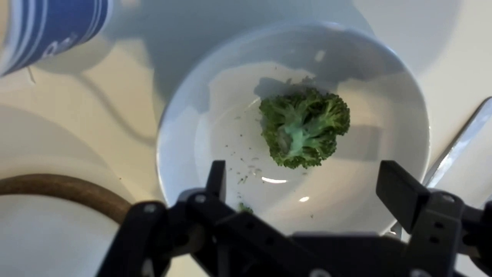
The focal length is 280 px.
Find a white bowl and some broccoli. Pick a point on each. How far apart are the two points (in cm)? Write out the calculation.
White bowl: pixel (267, 60), depth ≈ 19.8 cm
Broccoli: pixel (306, 115), depth ≈ 20.2 cm
Gap across the image ≈ 4.8 cm
Depth gap = 20.2 − 19.8 = 0.4 cm
Total distance = √(gap across the image² + depth gap²) = √(4.8² + 0.4²) = 4.8 cm
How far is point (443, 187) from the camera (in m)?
0.27
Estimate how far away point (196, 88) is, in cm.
17.1
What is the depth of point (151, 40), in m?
0.20
